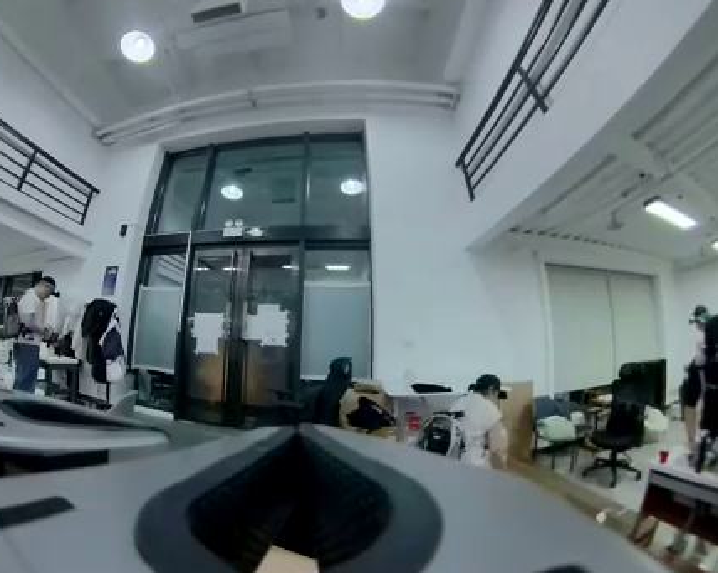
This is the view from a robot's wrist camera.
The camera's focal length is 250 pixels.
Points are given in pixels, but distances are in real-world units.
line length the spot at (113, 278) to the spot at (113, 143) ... 2.78 meters
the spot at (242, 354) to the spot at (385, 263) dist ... 2.10 meters
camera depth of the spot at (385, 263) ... 3.12 meters
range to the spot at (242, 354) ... 2.88 meters
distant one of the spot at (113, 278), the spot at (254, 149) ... The spot at (254, 149)
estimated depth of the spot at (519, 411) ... 2.72 meters
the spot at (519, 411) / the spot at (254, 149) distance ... 5.29 meters
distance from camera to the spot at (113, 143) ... 2.96 meters
